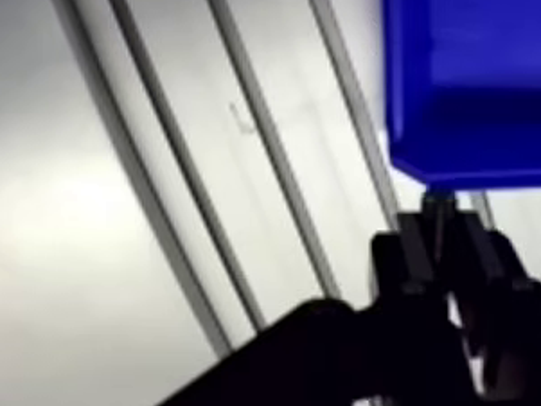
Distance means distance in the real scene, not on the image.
| line length the spot at (162, 158) to the spot at (417, 72) | 0.149 meters |
| d_depth(the spot at (105, 379), the spot at (496, 160)) | 0.133 meters |
| range to the spot at (18, 153) | 0.377 meters |
| depth reading for the spot at (162, 158) | 0.386 meters |
| distant one of the spot at (417, 72), the spot at (13, 189) | the spot at (13, 189) |
| the spot at (18, 153) / the spot at (496, 160) distance | 0.259 meters |
